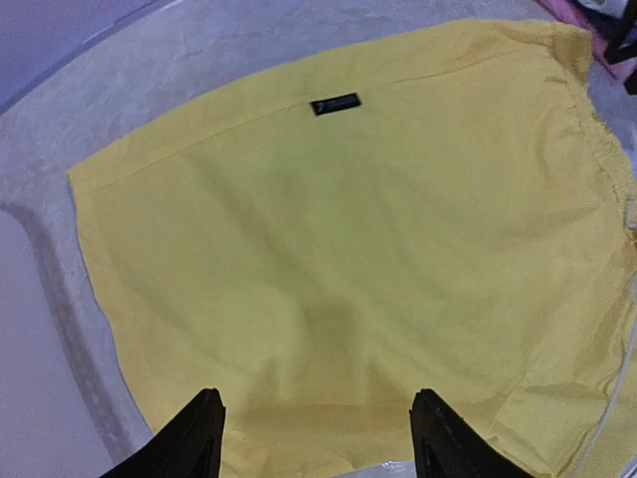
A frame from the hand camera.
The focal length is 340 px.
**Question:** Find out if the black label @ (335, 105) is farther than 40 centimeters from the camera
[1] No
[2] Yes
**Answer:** [1]

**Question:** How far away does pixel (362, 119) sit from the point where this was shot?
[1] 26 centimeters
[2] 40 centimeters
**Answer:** [1]

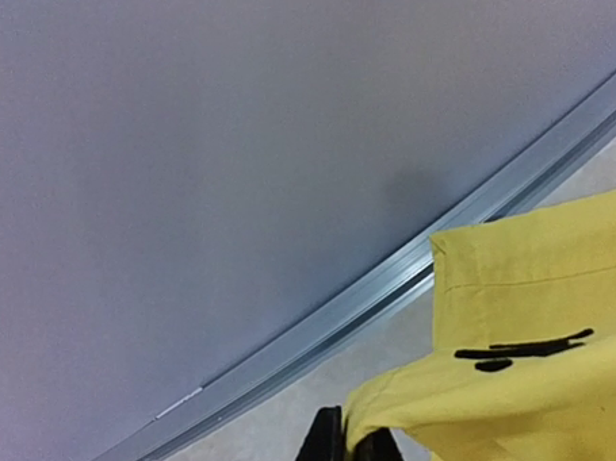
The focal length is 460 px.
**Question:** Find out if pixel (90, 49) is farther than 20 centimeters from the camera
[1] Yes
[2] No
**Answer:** [2]

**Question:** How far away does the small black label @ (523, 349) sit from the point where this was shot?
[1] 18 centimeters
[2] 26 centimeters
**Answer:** [1]

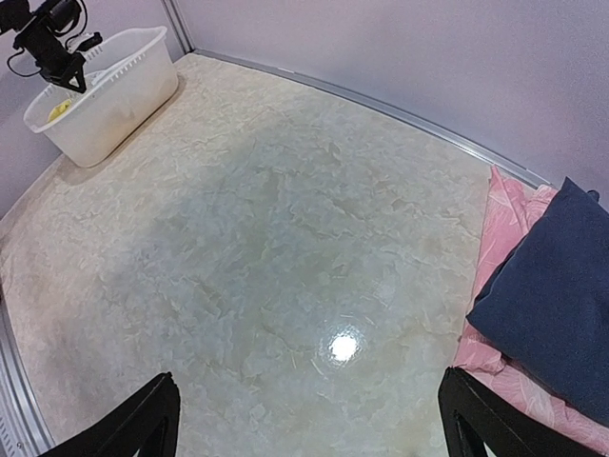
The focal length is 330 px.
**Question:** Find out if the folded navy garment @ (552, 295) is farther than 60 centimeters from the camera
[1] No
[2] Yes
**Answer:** [1]

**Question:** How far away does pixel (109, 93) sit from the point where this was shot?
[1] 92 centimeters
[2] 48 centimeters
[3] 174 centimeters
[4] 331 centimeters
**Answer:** [2]

